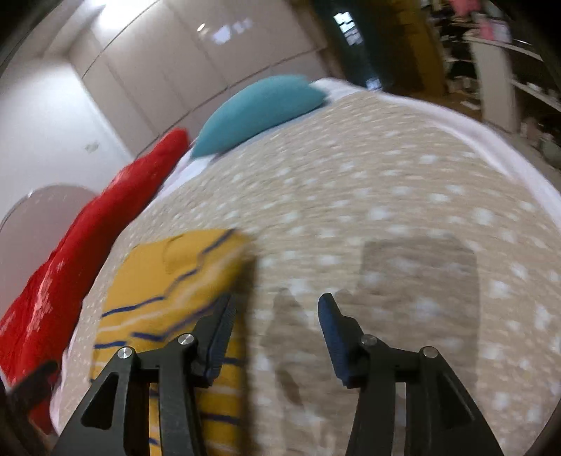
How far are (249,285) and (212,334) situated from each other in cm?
11.0

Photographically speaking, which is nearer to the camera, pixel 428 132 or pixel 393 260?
pixel 393 260

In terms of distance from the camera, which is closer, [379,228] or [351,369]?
[351,369]

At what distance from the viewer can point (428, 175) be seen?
0.163 metres

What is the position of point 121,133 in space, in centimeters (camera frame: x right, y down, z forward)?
(-167.2, -117.0, 166.9)

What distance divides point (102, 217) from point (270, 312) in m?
0.689

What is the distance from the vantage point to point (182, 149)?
1003mm

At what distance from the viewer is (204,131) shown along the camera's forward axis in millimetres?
575

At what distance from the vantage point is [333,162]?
254mm

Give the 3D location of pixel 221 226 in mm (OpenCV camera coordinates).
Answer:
(-75, -22, 292)

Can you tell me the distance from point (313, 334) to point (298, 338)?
0.035 ft

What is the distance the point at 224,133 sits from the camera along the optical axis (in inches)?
21.95

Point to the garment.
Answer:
[168, 280]

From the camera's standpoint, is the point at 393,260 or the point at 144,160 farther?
the point at 144,160

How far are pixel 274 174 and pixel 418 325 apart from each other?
268 millimetres

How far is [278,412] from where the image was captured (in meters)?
0.106

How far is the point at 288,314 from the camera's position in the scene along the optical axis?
15.4 centimetres

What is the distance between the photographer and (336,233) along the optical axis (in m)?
0.182
